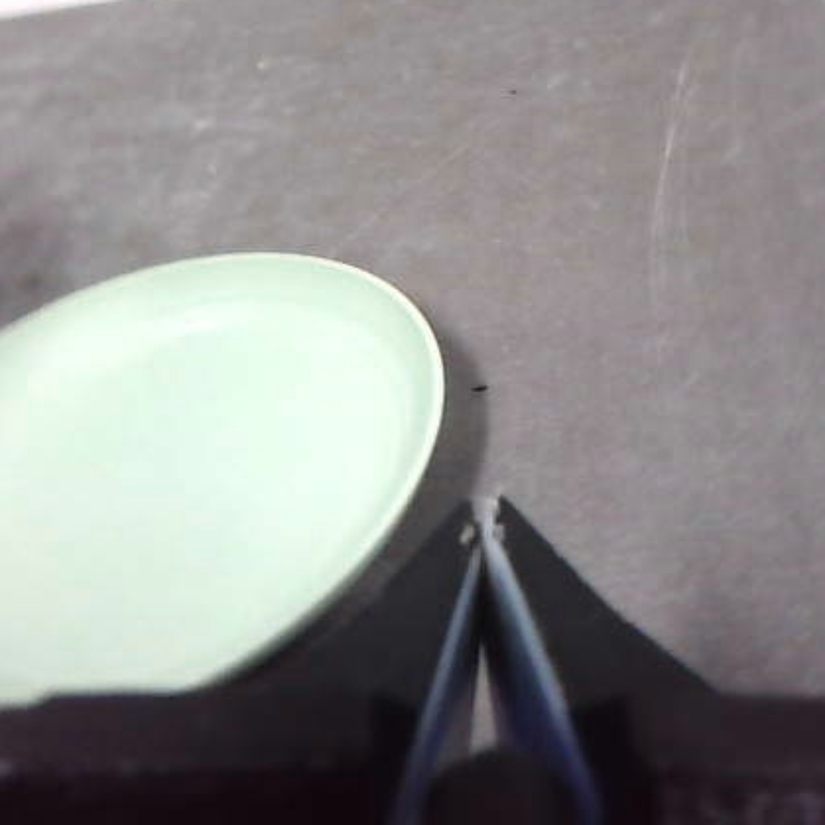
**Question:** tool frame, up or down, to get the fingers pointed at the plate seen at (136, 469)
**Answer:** down

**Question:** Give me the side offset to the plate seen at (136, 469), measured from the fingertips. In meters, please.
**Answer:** left 0.119

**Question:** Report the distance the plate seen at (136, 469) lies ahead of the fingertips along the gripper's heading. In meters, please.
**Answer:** 0.154

